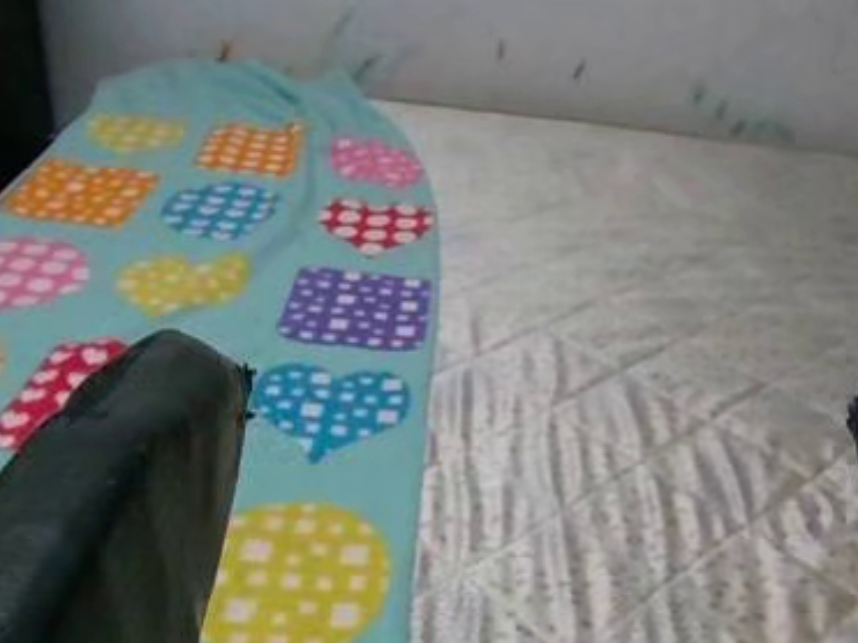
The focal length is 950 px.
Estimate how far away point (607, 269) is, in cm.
99.4
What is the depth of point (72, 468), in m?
0.070
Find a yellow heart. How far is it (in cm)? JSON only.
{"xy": [165, 285], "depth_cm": 86.3}
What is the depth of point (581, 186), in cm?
118.0
